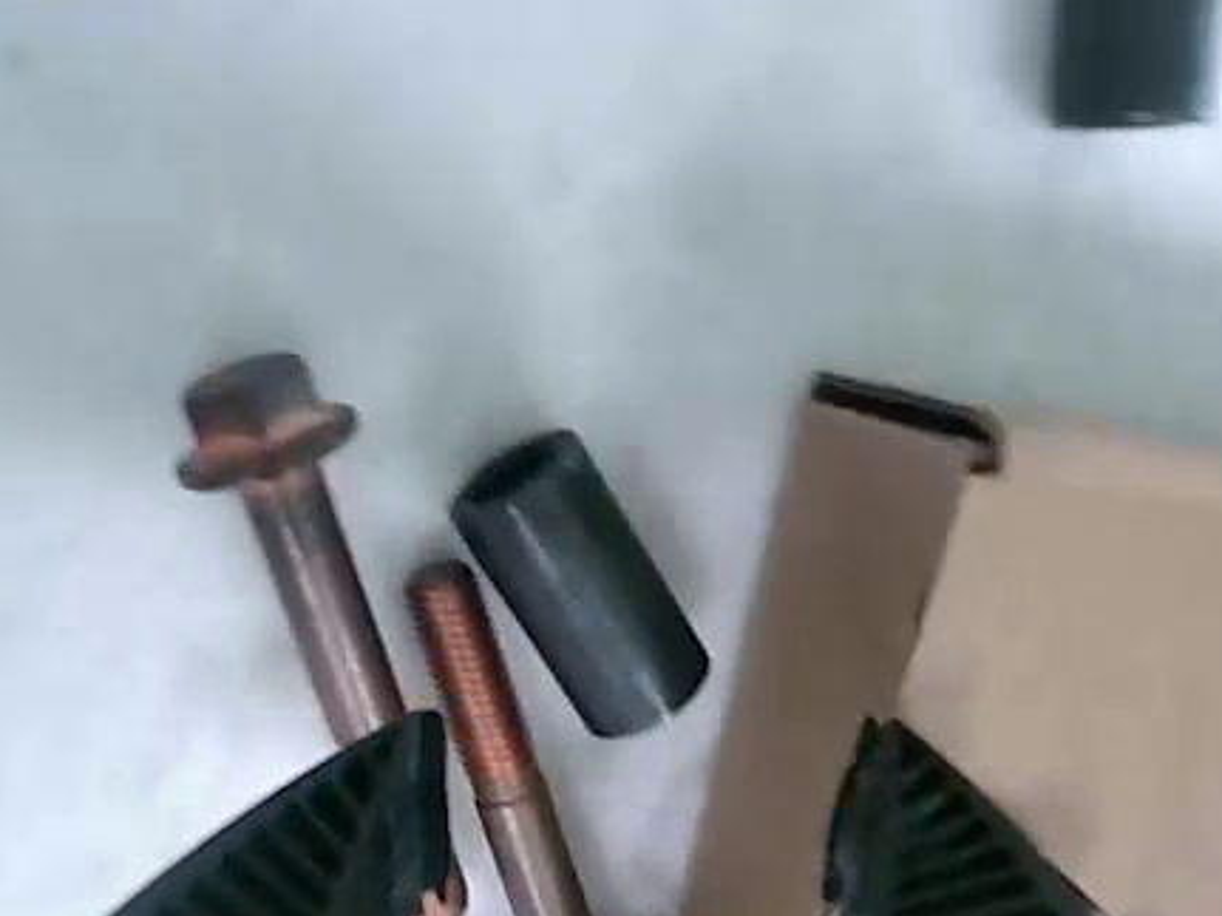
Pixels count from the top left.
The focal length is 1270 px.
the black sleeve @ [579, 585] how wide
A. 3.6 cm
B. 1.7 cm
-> B
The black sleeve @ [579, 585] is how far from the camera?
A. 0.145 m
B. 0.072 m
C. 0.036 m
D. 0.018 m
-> A
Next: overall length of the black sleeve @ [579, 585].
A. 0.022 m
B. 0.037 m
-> B
